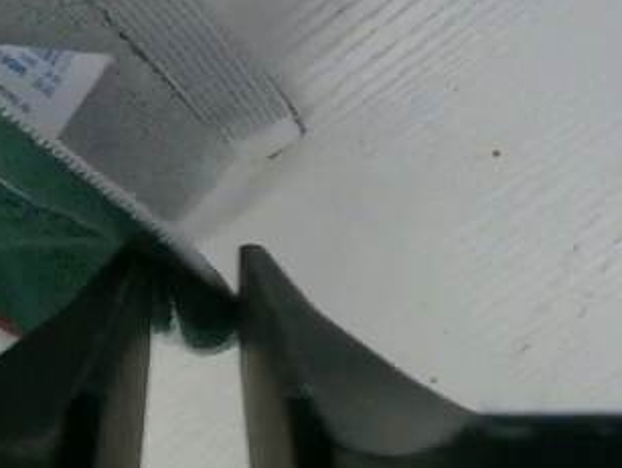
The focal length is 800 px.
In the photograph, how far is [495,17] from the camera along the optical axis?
189 millimetres

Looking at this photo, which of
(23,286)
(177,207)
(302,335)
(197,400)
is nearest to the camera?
(302,335)

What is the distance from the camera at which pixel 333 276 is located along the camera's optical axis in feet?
0.713

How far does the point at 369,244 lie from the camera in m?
0.214

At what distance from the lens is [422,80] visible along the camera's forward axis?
0.194 meters

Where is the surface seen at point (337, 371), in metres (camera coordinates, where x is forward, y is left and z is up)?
(0.089, -0.003, -0.015)

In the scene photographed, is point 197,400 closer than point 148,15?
No

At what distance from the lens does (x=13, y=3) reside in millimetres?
176

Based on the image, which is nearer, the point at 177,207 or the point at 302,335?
the point at 302,335

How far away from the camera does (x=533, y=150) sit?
20.6 centimetres

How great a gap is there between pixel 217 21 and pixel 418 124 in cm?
5.5

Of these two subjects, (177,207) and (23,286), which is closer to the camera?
(23,286)

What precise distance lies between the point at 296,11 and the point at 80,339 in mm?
112

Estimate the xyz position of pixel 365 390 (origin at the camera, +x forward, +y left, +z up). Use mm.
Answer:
(84, -5, -16)

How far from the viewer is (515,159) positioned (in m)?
0.206

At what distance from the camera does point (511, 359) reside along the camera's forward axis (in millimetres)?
235

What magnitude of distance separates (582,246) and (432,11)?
3.00 inches

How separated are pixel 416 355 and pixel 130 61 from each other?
0.113 metres

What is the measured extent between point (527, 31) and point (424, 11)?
25 millimetres

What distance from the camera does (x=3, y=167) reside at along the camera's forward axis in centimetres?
15.3

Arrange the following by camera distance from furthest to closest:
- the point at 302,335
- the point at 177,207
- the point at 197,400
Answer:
the point at 197,400 → the point at 177,207 → the point at 302,335

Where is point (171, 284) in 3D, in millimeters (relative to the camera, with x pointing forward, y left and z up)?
(147, 26, -9)
